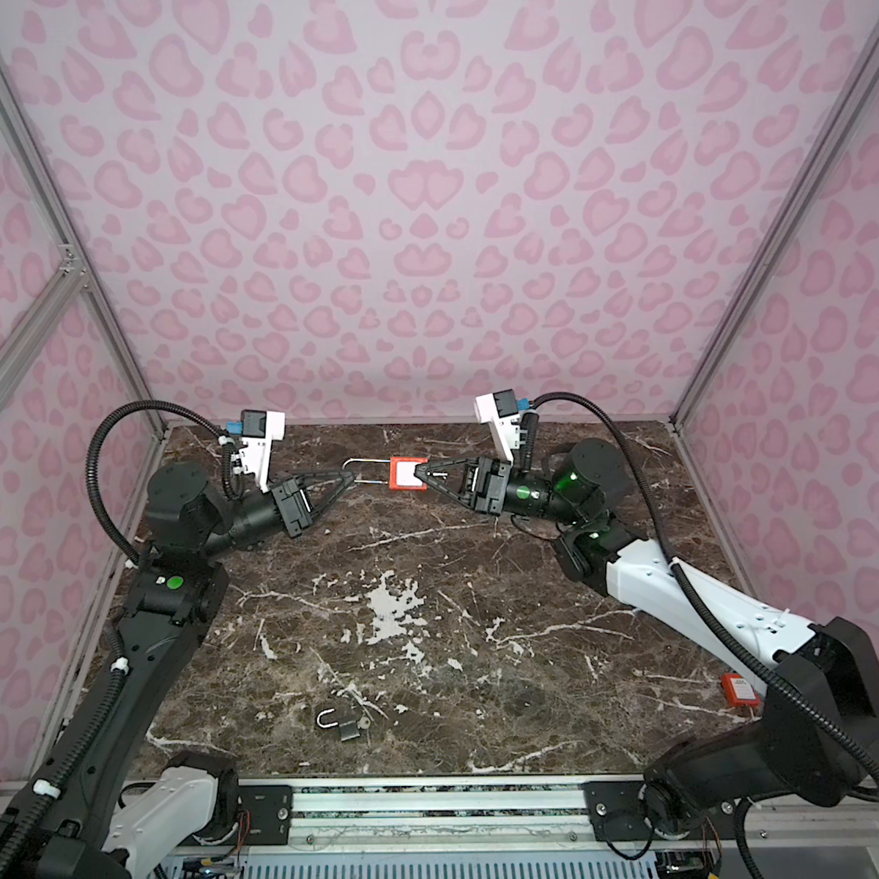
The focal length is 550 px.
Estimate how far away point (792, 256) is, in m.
0.923
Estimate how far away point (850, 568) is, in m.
0.833
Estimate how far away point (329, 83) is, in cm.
78.6
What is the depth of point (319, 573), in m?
0.992
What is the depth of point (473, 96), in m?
0.797
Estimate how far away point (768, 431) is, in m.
1.002
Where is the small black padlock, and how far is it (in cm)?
(349, 730), 81.0 cm
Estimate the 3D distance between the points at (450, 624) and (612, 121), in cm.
82.5
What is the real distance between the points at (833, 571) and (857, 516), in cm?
9.8
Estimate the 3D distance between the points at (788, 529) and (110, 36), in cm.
129.2
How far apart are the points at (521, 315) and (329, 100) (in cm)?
49.8
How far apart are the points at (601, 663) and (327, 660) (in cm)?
44.3
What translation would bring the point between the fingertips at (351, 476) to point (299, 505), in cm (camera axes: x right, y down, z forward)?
-5.4, 3.1, -4.3
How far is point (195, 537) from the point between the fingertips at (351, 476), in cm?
19.3
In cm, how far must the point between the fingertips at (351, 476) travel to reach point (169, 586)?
23.3
